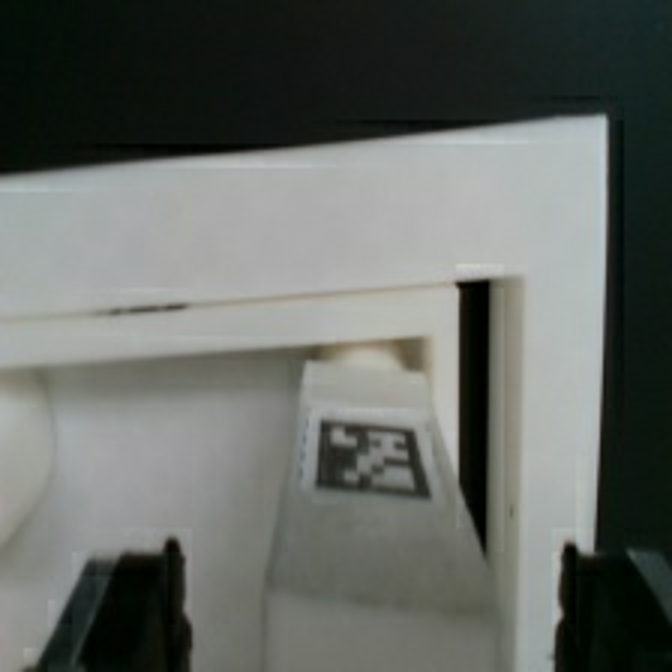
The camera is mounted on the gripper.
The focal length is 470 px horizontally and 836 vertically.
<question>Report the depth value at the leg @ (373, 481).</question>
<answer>0.081 m</answer>
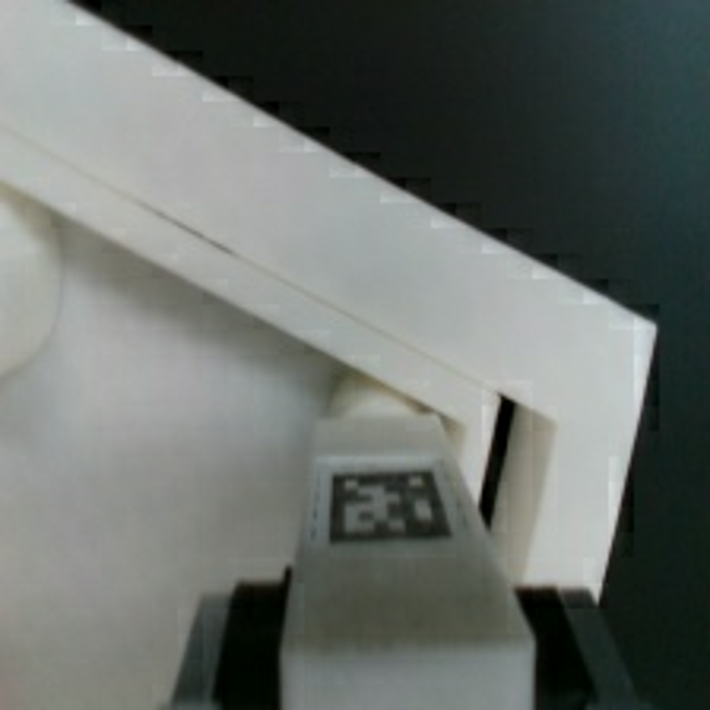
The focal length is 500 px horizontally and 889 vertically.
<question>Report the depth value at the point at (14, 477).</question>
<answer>0.154 m</answer>
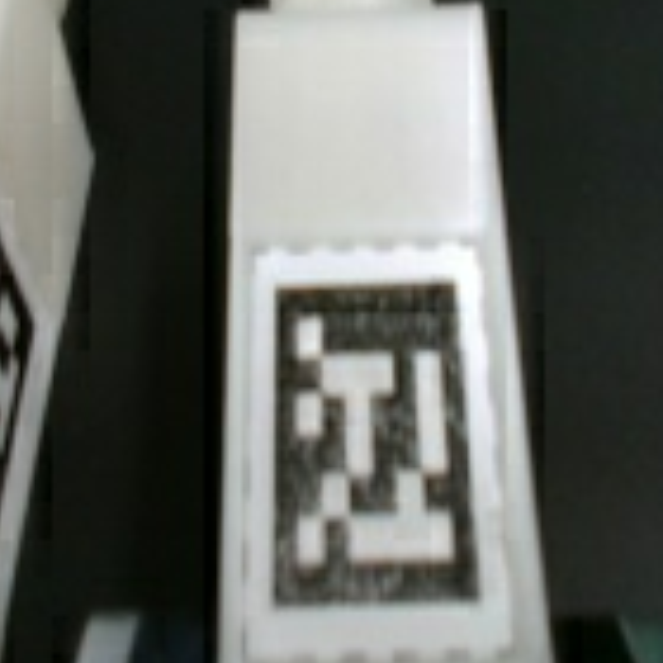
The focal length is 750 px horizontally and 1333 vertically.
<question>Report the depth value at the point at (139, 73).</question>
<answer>0.128 m</answer>
